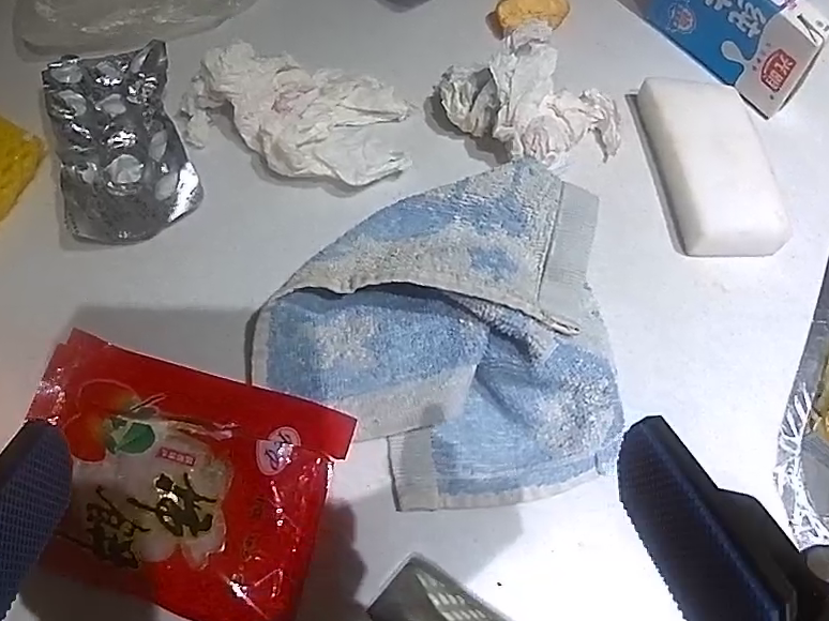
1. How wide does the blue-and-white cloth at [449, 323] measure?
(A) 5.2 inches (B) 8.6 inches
(A)
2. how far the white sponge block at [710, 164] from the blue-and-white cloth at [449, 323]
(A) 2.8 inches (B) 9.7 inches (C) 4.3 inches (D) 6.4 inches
(D)
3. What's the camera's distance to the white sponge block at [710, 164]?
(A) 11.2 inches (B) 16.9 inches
(A)
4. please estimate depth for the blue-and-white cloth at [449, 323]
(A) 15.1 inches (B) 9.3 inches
(B)
